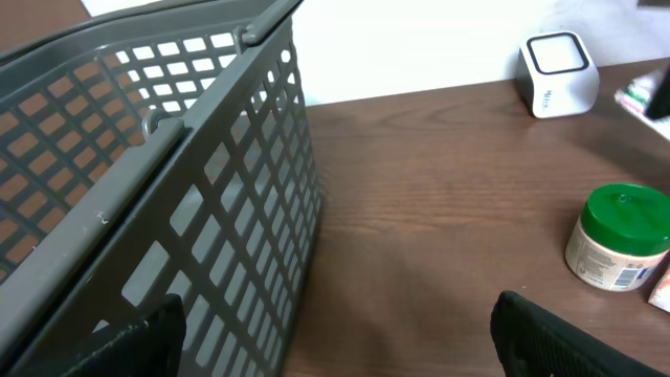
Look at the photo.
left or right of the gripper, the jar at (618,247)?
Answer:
right
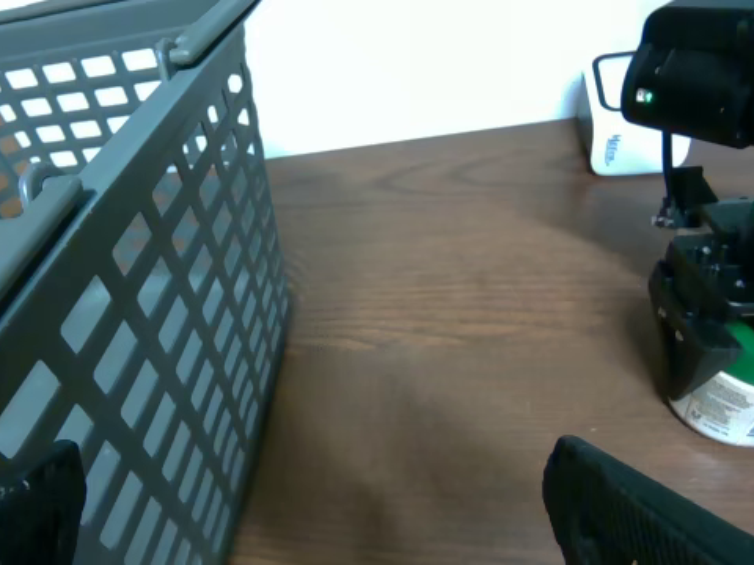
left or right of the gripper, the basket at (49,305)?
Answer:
left
